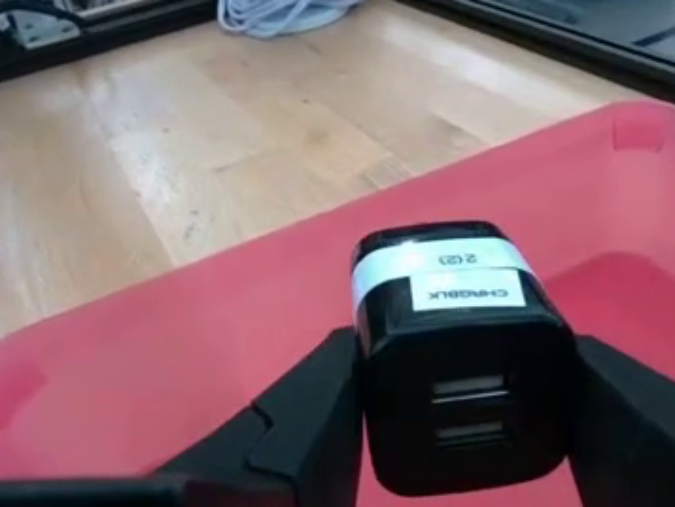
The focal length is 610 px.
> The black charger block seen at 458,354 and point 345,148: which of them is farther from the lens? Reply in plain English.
Probably point 345,148.
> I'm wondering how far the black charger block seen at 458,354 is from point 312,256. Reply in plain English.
About 122 mm.
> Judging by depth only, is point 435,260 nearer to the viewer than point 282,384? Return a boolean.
false
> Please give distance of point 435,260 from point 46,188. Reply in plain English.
Around 361 mm, point to point.
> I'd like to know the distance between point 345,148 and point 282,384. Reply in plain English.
306 mm
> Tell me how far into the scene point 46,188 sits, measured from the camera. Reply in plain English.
Maybe 402 mm.
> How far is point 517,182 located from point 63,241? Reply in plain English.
The distance is about 251 mm.
